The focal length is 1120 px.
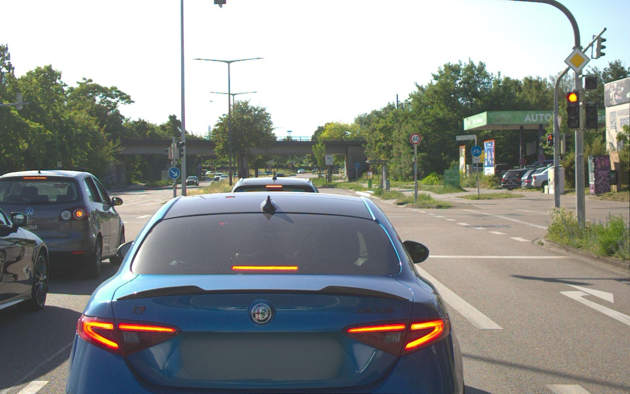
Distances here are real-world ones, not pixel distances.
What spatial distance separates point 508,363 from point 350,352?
4.82 meters

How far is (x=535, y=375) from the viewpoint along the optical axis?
28.3 ft

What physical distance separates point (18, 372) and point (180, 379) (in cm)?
454

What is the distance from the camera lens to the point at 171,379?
459cm

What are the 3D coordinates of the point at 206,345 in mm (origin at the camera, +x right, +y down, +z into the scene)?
(-436, 621, 4606)

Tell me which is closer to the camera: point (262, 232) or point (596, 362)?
point (262, 232)

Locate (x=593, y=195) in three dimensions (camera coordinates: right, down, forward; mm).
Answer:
(14118, 102, 56568)

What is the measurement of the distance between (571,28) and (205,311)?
70.1ft

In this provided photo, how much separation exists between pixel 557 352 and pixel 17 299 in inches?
224

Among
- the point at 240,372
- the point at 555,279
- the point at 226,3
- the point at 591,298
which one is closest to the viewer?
the point at 240,372

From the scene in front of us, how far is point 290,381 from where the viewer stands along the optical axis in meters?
4.59

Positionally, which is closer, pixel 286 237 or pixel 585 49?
pixel 286 237

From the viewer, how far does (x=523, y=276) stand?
1742cm

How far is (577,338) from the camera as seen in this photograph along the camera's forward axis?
1091 cm

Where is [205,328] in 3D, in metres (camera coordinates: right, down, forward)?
(-0.44, 0.55, 4.57)

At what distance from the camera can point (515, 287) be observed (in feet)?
51.6

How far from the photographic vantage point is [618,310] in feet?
43.1

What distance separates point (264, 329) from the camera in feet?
15.0

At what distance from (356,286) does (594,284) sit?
474 inches

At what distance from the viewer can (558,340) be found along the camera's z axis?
419 inches

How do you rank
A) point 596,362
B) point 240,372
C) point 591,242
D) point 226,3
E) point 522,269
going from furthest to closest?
point 226,3 > point 591,242 > point 522,269 > point 596,362 > point 240,372

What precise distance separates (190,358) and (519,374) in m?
4.64

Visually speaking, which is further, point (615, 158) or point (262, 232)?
point (615, 158)
